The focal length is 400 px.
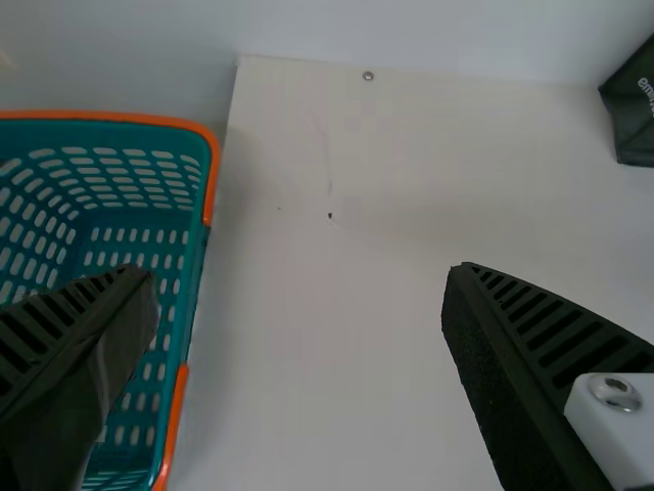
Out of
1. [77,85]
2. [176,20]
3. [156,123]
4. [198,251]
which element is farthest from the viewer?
[77,85]

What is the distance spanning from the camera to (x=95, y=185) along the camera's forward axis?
1.689 ft

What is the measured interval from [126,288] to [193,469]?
0.312 m

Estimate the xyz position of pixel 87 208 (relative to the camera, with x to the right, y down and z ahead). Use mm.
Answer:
(-333, -43, 549)

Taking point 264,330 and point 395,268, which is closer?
point 264,330

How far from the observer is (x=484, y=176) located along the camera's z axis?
0.470m

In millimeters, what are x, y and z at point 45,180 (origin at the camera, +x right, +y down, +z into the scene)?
(-343, -71, 481)

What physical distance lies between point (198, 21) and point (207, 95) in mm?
117

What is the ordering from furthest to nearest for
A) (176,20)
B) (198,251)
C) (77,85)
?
(77,85)
(176,20)
(198,251)

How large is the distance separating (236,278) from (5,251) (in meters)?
0.270

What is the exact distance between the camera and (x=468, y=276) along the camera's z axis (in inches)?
4.14

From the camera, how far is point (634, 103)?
470 millimetres

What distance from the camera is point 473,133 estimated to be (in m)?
0.492

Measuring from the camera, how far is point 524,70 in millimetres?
519

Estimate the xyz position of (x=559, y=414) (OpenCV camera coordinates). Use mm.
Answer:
(39, 30, 67)

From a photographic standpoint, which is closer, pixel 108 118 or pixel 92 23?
pixel 108 118

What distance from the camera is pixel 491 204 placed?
45.6cm

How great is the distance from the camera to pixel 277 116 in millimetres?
487

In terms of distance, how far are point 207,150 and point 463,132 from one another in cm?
30.7

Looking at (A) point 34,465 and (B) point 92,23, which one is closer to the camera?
(A) point 34,465

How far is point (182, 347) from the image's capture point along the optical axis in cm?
32.3

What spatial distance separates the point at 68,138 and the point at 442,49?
0.451 metres

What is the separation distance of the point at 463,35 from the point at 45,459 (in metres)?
0.542
